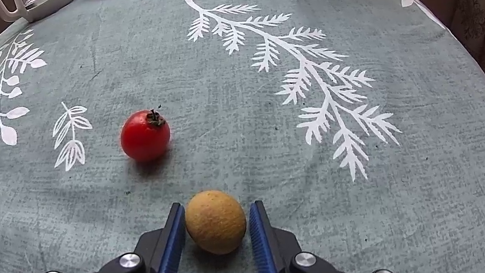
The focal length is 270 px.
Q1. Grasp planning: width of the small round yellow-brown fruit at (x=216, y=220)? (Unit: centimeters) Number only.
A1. 2.5

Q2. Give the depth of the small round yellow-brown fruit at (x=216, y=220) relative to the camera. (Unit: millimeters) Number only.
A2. 103

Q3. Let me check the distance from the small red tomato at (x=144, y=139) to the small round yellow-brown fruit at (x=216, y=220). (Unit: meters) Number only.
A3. 0.062

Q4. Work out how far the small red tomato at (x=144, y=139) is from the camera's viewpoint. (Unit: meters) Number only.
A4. 0.138

